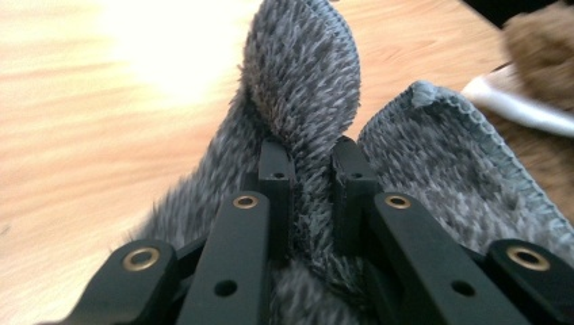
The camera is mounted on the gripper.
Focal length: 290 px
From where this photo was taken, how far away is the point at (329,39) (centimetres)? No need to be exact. 10 cm
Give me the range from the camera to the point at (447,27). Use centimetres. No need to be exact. 43 cm
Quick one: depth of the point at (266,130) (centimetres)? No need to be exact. 11 cm
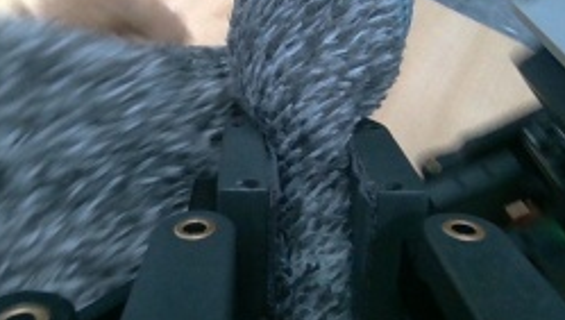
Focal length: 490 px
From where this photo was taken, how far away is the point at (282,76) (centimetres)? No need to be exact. 10 cm
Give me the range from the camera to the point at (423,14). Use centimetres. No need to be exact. 35 cm
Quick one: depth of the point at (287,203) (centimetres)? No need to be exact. 10 cm
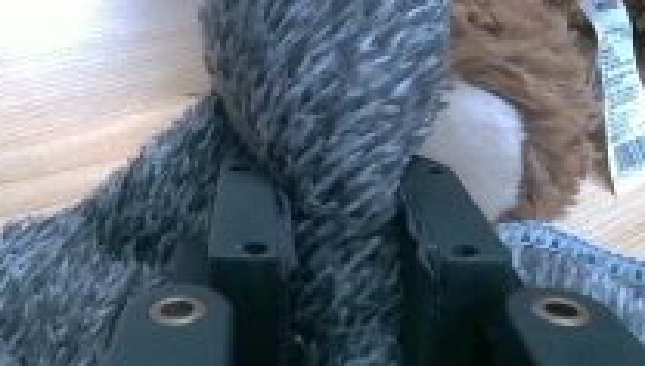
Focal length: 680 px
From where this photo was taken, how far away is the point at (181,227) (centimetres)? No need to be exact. 12 cm
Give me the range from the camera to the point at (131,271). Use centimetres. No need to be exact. 11 cm
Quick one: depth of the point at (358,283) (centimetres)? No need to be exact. 10 cm
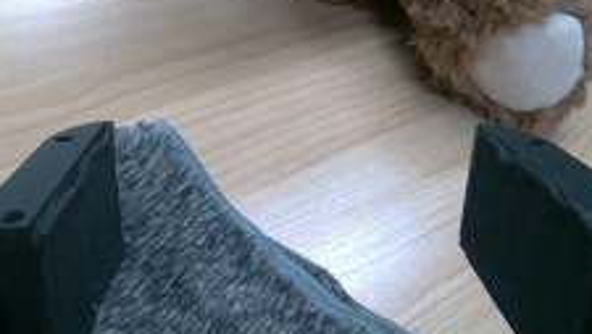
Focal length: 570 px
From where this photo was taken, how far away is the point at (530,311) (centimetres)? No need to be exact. 9 cm
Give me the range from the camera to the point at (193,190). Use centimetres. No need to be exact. 18 cm
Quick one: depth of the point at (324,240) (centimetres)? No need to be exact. 21 cm
